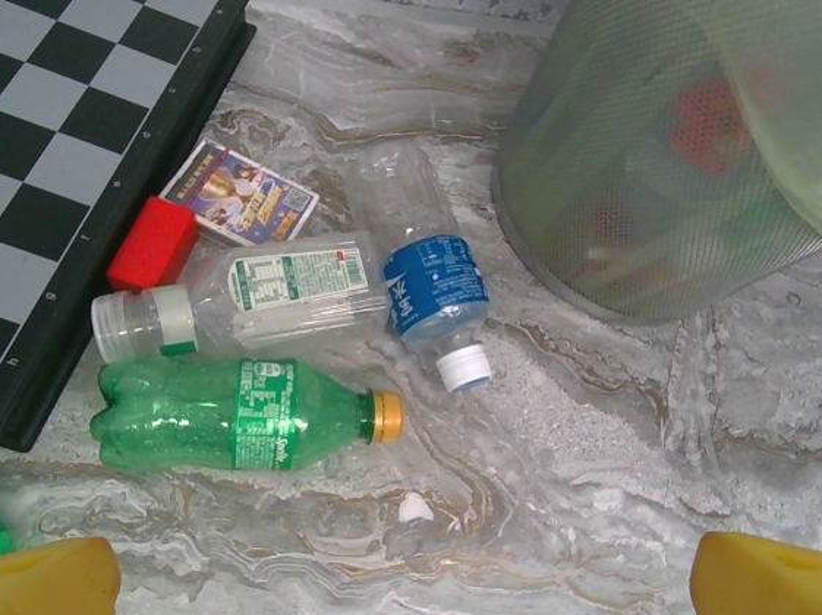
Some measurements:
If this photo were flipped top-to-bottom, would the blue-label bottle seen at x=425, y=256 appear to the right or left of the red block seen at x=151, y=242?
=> right
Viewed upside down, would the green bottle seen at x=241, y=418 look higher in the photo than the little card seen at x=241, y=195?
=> yes
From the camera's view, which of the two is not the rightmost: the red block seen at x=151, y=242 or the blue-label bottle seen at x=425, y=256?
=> the red block
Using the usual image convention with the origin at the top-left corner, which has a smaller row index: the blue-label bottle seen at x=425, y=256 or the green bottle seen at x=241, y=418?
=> the blue-label bottle
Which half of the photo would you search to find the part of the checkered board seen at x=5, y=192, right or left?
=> left
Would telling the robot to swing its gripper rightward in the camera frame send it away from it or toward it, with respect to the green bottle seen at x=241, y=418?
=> away from it
